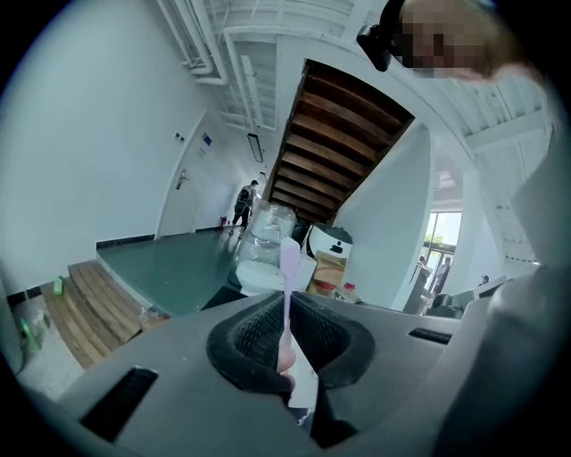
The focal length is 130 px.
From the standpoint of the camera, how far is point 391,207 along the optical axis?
1.303m

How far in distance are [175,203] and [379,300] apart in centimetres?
312.7

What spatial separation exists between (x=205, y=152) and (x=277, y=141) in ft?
5.262

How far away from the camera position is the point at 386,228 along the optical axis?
128.4 centimetres

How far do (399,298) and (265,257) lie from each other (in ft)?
4.718

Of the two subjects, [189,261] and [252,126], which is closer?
[189,261]

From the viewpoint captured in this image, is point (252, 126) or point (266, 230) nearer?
point (266, 230)

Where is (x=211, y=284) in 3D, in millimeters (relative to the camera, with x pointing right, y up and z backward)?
(-882, -681, -1409)

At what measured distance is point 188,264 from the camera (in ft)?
5.174

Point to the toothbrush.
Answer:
[288, 277]

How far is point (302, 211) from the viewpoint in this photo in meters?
2.826

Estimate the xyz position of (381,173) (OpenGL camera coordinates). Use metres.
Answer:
(1.379, 0.769, -1.625)

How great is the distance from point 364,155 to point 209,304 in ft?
7.145

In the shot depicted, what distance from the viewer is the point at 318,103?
123.1cm

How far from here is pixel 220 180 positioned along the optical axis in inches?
122.33

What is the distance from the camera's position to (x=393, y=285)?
956 mm

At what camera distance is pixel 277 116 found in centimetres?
182.2
